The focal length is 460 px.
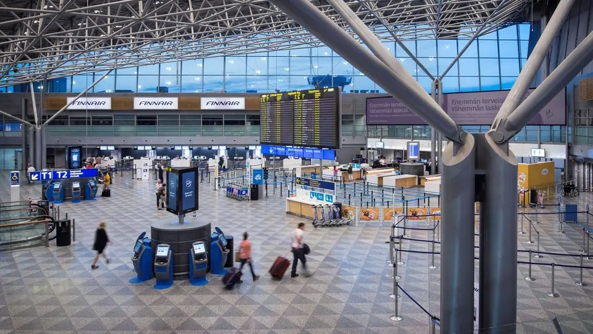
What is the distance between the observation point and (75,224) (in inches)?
647

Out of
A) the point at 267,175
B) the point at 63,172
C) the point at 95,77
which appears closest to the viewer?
the point at 63,172

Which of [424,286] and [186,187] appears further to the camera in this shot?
[186,187]

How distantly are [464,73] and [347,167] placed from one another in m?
18.6

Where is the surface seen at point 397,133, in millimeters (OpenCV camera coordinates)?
(9003, -3019, 41188)

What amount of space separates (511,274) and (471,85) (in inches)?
1656

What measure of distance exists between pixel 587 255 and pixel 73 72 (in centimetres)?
4245

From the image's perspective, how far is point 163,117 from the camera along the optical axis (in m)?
43.9

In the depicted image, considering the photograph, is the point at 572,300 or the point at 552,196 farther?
the point at 552,196

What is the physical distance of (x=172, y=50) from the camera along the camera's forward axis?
37625mm

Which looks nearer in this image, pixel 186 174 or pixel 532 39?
pixel 186 174

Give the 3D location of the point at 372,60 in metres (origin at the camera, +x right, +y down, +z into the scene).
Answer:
(0.68, -0.95, 4.14)

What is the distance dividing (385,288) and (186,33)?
28.1 meters

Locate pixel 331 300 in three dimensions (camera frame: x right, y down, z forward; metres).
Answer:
(0.71, 2.70, 9.37)

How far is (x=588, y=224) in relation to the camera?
16.0 meters

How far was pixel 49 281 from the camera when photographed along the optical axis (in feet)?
34.8

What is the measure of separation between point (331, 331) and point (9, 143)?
45.1 metres

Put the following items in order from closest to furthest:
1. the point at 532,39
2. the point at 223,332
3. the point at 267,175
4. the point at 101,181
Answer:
the point at 223,332 < the point at 267,175 < the point at 101,181 < the point at 532,39

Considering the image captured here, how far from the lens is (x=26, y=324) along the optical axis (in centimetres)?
820

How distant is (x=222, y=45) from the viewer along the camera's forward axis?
1609 inches

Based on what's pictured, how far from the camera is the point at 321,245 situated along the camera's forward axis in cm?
1395

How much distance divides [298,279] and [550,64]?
28967mm

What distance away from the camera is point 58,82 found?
4691cm
